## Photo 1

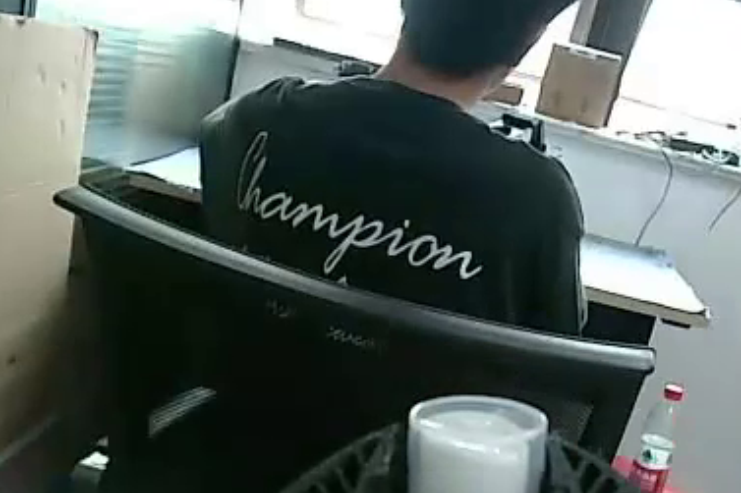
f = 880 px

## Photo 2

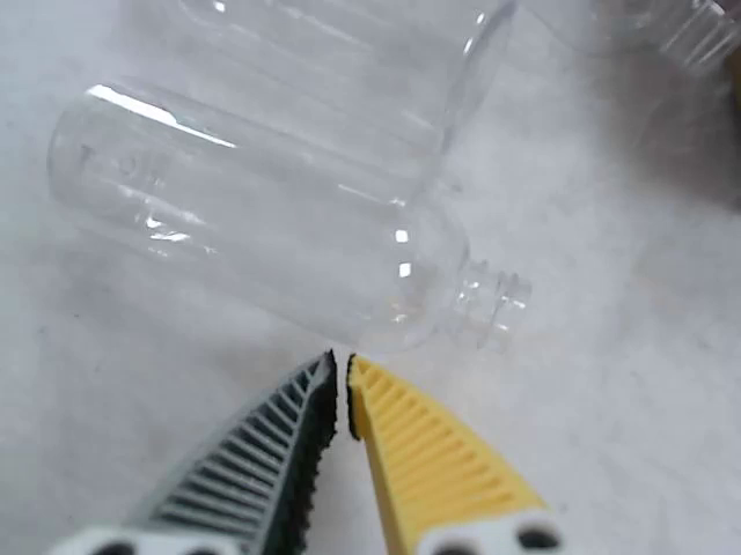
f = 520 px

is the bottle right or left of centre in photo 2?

left

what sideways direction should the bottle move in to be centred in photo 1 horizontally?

left

